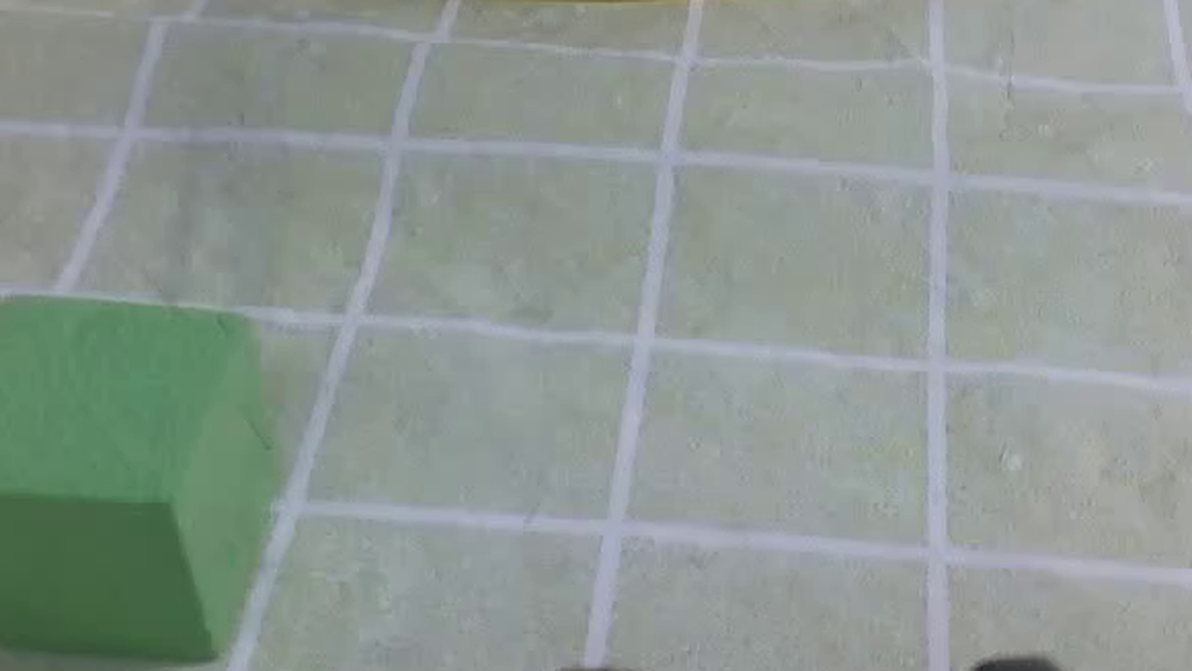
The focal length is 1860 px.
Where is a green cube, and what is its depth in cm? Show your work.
Pixel: (99, 456)
Endpoints: (79, 654), (106, 302)
Span in the image = sqrt((106 - 79)**2 + (654 - 302)**2) = 353 px
Physical span ~ 4.9 cm
Distance = focal length * physical span / span in the image = 1860 * 4.9 / 353 = 25.8 cm
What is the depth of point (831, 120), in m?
0.36
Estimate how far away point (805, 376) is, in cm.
30.8
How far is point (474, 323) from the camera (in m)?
0.32
